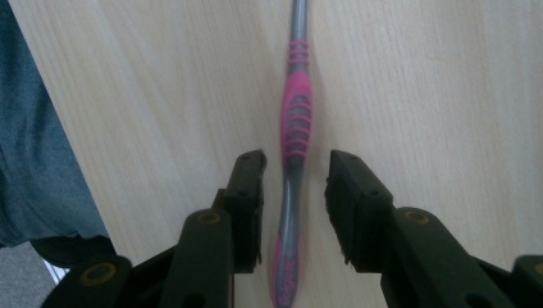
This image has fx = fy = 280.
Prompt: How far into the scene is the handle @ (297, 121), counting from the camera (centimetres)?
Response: 11.8 centimetres, roughly.

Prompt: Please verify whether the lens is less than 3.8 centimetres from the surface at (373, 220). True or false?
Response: False

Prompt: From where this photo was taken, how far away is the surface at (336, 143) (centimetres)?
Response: That's 12.7 centimetres.

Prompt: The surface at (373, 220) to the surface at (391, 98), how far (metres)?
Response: I'd say 0.068 metres.

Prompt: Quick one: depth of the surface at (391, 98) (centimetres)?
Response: Around 11.9 centimetres.

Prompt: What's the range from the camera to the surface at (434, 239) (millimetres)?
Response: About 61 millimetres.

